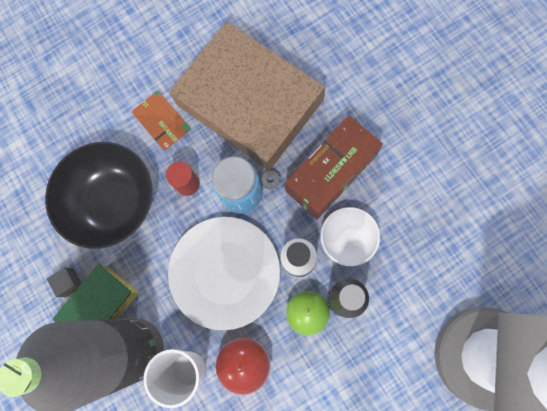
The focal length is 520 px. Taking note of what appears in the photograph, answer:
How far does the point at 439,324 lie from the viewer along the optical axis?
28.44 inches

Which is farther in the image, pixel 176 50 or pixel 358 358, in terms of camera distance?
pixel 176 50

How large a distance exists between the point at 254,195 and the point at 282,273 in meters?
0.126

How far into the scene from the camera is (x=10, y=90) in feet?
2.719

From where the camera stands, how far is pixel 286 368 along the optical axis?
0.722 meters

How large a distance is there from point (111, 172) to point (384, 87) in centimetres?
43.6

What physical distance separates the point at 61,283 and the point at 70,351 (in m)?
0.270

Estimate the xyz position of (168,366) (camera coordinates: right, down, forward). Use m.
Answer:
(-0.143, 0.218, 0.705)

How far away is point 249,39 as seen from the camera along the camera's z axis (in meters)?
0.768

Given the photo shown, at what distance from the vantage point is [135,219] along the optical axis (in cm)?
76.2

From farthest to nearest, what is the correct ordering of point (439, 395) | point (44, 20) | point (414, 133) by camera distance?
point (44, 20), point (414, 133), point (439, 395)

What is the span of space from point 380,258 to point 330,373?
0.574 ft

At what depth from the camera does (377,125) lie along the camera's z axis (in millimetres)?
784

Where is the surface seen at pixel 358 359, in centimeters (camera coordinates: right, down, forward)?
(11.8, 21.4, 71.9)

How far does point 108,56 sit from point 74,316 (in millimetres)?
407

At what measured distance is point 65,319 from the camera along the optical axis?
2.347 feet

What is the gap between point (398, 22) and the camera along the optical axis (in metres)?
0.814

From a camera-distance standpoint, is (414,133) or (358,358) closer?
(358,358)

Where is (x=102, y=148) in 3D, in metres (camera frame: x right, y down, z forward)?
(-0.249, -0.083, 0.758)

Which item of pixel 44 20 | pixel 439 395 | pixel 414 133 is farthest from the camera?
pixel 44 20

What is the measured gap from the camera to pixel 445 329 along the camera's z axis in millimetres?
696

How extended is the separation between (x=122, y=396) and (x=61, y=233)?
24.4cm
